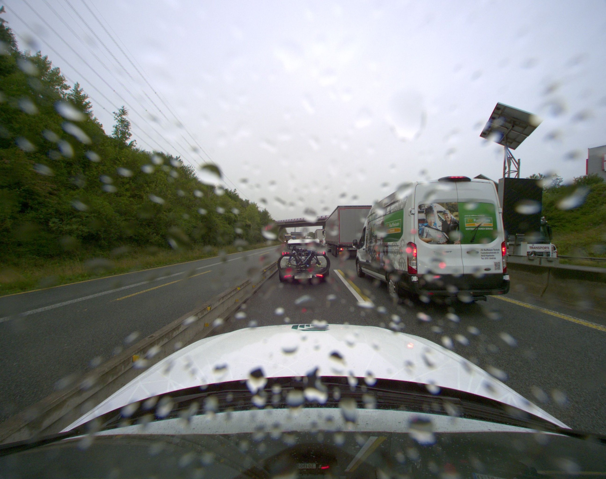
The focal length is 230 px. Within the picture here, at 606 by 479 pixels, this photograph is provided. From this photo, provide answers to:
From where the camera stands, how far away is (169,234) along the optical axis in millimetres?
20372

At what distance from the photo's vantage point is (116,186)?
19132 millimetres

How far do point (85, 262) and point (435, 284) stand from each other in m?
16.8

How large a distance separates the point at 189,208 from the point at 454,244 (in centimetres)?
3341

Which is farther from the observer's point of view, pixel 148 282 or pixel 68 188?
pixel 68 188

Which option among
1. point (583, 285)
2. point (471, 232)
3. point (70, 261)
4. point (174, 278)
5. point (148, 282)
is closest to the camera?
point (471, 232)

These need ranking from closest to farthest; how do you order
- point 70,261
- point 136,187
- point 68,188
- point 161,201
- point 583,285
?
point 583,285 < point 70,261 < point 68,188 < point 161,201 < point 136,187

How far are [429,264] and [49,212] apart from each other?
662 inches

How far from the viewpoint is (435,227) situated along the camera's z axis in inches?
176

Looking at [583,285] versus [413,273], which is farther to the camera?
[583,285]

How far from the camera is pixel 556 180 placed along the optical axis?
157 ft

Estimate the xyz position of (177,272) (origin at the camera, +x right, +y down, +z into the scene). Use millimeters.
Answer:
(-6261, 1644, 10975)

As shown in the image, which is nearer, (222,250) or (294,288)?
(294,288)

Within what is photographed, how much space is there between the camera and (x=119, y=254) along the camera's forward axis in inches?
583

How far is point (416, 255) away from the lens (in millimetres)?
4526

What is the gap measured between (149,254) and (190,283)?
1206cm

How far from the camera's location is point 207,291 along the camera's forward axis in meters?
6.78

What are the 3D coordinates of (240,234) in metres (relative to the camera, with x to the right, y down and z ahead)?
(-11.90, -0.74, 40.26)

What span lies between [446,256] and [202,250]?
24253mm

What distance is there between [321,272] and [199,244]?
73.9 feet

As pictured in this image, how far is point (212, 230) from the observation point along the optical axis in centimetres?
3058

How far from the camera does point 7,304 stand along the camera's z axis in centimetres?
209

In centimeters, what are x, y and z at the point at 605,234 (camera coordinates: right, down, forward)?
(3157, -43, 2401)
